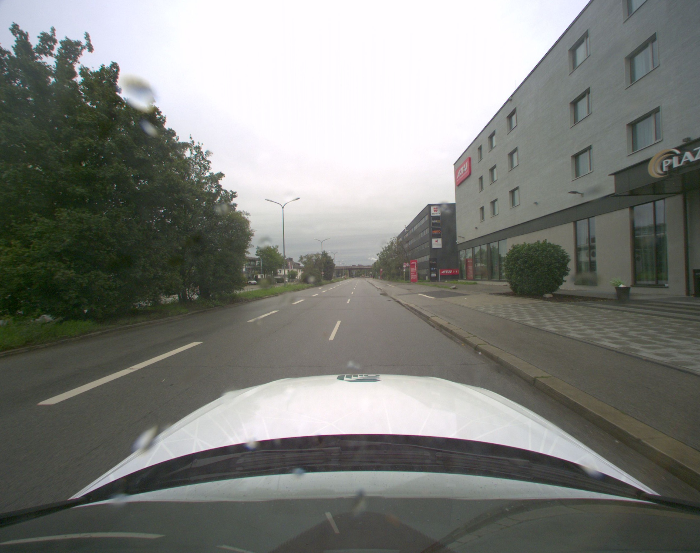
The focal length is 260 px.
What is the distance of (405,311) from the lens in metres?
11.1

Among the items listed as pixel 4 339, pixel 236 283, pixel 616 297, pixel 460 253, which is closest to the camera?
pixel 4 339

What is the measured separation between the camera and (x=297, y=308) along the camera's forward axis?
42.0ft

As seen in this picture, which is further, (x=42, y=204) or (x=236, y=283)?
(x=236, y=283)

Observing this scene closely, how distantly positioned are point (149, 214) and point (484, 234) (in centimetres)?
2697

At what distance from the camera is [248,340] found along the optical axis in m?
6.29

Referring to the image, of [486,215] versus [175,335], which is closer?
[175,335]

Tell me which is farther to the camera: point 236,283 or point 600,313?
point 236,283

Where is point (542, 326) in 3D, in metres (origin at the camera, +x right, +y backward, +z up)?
(4.60, -6.41, -1.25)

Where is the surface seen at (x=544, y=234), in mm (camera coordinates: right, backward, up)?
(13144, -18186, 2794)

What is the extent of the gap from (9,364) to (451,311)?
11.1m

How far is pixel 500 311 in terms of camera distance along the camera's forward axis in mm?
9050

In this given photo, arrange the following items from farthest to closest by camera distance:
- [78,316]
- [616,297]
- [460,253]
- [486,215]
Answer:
1. [460,253]
2. [486,215]
3. [616,297]
4. [78,316]

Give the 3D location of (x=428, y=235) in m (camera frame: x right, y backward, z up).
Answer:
(11.97, -42.78, 6.33)

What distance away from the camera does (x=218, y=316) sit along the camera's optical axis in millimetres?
10531

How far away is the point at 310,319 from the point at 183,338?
4.03 metres

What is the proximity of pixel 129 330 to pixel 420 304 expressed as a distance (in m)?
10.7

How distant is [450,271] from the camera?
41451mm

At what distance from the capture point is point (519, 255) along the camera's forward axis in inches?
493

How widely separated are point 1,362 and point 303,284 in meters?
30.2

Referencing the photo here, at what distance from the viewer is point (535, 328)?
21.1 ft

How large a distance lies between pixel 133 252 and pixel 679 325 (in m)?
14.4

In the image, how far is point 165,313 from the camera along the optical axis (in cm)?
1004
